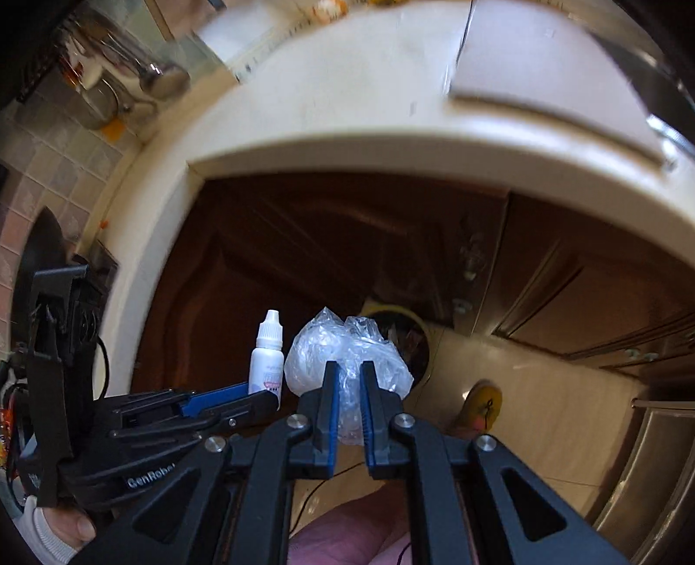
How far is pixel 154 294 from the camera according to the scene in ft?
0.892

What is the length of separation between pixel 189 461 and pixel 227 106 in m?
0.397

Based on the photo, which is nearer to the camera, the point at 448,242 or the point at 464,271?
the point at 448,242

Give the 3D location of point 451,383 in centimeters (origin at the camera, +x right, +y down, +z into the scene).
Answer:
(31.8, 30.2, 72.5)

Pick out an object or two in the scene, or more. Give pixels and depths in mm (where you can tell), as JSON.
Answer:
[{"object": "bin", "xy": [401, 334], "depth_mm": 752}, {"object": "yellow slipper", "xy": [480, 406], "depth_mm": 632}, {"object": "dropper bottle", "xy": [268, 358]}]

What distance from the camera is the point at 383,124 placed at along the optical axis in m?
0.146

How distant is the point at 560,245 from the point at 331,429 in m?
0.216

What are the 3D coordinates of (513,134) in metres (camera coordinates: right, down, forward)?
(0.091, -0.083, 0.110)

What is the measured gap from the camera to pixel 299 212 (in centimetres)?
34.1

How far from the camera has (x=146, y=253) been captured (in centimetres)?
24.9

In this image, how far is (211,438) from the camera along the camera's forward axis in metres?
0.065

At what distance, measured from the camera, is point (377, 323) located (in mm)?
724

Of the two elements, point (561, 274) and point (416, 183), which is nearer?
point (416, 183)

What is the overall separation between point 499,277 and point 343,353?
0.239 m

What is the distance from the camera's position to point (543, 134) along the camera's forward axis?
10.2 centimetres

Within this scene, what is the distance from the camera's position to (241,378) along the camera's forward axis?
0.470 meters

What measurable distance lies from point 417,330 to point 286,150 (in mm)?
600

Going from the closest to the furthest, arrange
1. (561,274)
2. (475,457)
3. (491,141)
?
(475,457), (491,141), (561,274)
